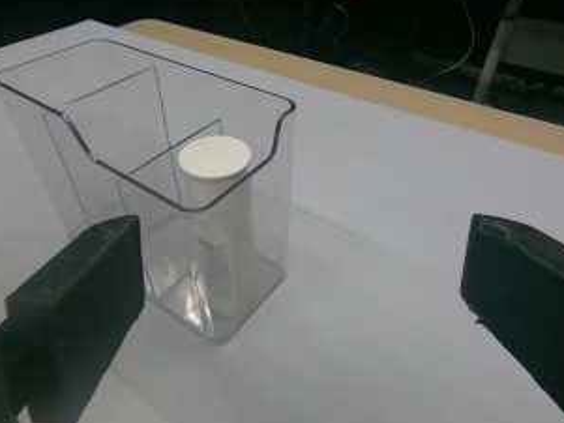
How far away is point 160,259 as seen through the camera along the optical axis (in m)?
0.163

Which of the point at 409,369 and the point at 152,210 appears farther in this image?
the point at 409,369

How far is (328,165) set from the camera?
296mm

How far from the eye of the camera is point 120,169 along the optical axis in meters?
0.208

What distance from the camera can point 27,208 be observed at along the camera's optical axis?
0.850 ft

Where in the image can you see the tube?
(220,212)

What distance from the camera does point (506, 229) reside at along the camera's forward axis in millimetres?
82

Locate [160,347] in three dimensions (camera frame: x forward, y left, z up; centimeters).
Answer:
(18.8, 5.7, -6.4)

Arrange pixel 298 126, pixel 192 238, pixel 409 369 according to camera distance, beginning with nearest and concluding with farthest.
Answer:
1. pixel 192 238
2. pixel 409 369
3. pixel 298 126

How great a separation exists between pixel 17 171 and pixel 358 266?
251 mm

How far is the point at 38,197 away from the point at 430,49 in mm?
1726

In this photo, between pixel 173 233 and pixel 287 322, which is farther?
pixel 287 322

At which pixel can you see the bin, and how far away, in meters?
(102,107), 0.180 meters

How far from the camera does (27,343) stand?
6.0 cm

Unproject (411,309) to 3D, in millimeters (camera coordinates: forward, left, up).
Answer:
(207, -65, -49)

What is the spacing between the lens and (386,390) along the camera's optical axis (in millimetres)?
177

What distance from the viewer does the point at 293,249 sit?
0.770ft

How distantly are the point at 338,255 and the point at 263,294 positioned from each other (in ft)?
0.169
